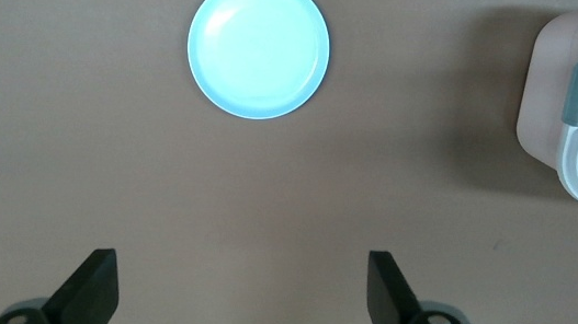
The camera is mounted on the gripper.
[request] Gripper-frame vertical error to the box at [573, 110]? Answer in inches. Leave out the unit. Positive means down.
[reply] -1.7
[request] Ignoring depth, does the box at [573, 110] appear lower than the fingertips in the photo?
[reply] no
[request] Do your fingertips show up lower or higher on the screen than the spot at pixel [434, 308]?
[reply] higher
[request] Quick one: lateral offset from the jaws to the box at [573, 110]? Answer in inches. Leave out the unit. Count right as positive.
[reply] 12.6
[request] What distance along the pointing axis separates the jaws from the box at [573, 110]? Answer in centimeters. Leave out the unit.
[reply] 26.9
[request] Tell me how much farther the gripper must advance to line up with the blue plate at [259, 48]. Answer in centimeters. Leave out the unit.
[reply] 41.2
